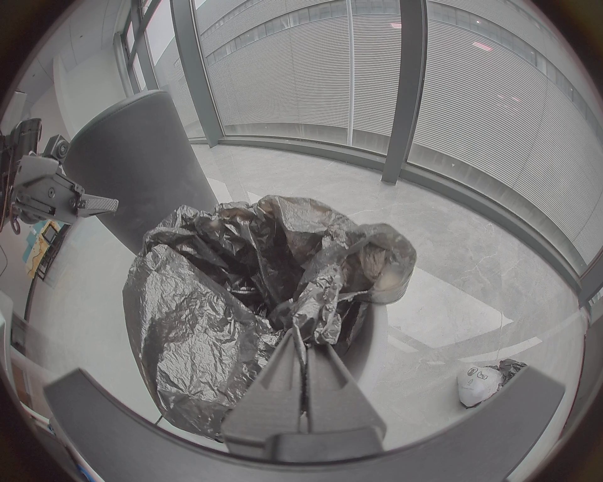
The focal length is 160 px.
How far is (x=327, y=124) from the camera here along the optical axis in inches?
28.24

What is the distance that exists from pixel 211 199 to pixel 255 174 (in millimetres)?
378

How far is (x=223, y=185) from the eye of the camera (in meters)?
0.730

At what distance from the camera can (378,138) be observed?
623mm

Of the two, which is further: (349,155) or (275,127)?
(275,127)

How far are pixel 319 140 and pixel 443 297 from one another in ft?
2.951

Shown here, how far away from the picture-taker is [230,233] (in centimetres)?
15.9

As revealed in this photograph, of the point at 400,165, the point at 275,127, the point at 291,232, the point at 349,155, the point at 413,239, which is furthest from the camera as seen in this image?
the point at 275,127

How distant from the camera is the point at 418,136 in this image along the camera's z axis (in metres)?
0.486

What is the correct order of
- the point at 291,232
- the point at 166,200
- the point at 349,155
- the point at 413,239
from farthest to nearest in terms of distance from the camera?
the point at 349,155, the point at 413,239, the point at 166,200, the point at 291,232

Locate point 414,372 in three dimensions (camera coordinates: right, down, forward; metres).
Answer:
(0.228, 0.262, 0.229)

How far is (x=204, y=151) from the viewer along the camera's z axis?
1.220 metres

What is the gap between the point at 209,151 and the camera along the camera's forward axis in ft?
3.862

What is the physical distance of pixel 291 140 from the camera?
35.35 inches

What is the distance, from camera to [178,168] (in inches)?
11.83

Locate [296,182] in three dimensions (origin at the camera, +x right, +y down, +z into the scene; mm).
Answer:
(-21, -249, 657)

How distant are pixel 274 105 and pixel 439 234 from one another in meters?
1.055

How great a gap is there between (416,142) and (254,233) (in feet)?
2.428

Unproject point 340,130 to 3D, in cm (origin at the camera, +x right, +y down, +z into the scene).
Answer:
(19.8, -55.8, 70.3)

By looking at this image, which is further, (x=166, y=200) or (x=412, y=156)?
(x=412, y=156)

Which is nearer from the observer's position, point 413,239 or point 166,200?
point 166,200

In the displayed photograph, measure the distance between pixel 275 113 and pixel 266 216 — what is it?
101.6cm

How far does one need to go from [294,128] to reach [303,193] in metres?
0.543
